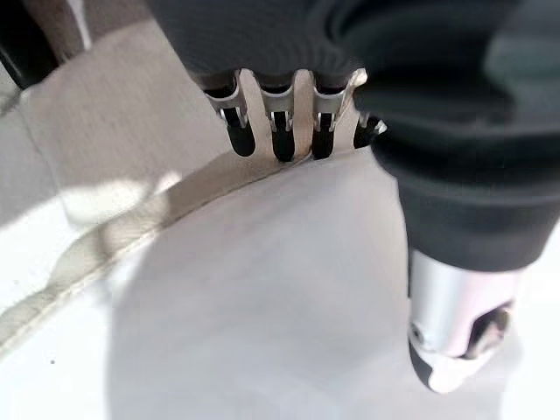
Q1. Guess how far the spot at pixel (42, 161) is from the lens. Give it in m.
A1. 0.266 metres or so.

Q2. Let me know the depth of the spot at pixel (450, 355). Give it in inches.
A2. It's 3.3 inches away.

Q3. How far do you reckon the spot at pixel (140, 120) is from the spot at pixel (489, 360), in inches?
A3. Roughly 12.9 inches in a straight line.

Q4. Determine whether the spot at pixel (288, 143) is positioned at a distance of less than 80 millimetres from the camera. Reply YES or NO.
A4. NO

